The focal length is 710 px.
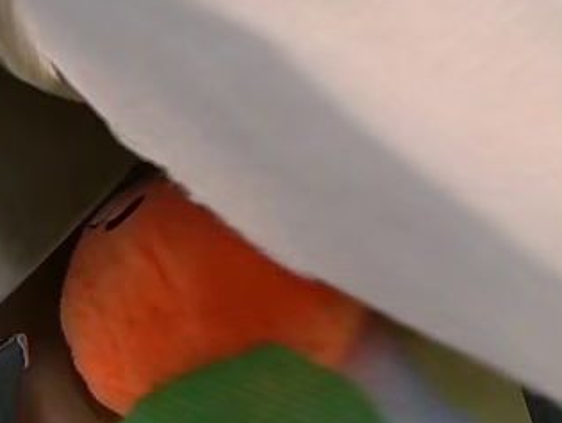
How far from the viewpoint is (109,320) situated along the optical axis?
0.119 metres

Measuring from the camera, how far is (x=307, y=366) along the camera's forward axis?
12.0cm

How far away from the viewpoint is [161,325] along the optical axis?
0.118 meters

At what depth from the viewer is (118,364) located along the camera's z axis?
12.0 centimetres

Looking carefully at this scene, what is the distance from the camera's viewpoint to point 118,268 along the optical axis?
11.8 centimetres

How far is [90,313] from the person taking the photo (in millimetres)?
120

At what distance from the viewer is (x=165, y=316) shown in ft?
0.386

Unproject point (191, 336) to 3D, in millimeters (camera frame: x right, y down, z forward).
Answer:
(-15, 21, 118)

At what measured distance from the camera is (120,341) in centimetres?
11.9

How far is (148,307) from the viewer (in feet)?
0.386

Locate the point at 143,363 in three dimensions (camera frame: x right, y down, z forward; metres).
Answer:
(-0.024, 0.026, 0.119)
